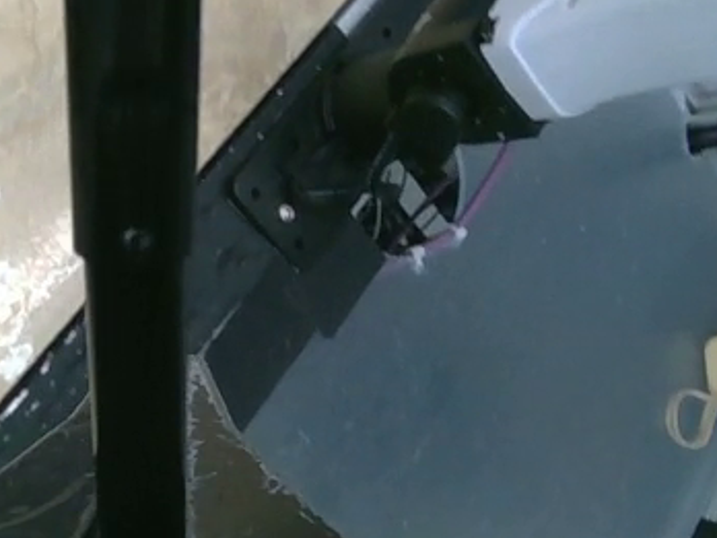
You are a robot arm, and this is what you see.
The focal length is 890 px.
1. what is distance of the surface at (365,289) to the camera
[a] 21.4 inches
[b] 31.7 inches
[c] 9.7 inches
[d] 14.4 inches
a
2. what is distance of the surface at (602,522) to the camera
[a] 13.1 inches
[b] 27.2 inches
b
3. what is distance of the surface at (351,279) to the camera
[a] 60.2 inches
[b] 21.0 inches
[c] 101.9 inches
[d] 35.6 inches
b
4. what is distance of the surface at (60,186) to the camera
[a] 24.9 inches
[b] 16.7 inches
b
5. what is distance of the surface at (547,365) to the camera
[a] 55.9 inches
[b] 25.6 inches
b
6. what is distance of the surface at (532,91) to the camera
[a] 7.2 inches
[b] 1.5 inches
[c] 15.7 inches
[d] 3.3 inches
c
